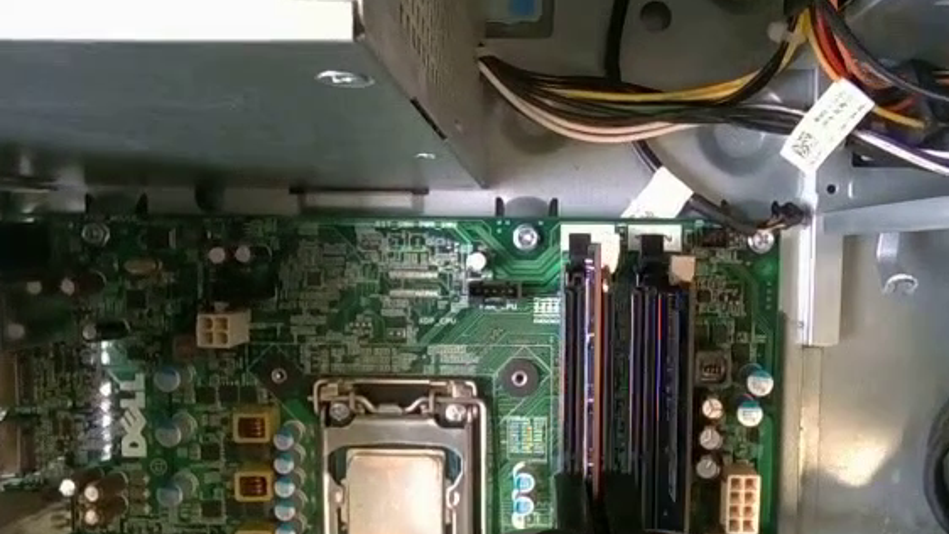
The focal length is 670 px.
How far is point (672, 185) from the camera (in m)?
0.205
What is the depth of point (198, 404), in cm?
20.7
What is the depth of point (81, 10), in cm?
6.2
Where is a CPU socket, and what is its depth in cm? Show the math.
Location: (402, 438)
Opposite edges: (323, 481), (485, 470)
Size in pixels = √((485 − 323)² + (481 − 470)²) = 162 px
Physical size ≈ 5.0 cm
Distance from the camera = focal length × physical size / size in pixels = 670 × 5.0 / 162 = 20.7 cm
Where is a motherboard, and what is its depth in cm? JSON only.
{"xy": [257, 408], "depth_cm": 20.4}
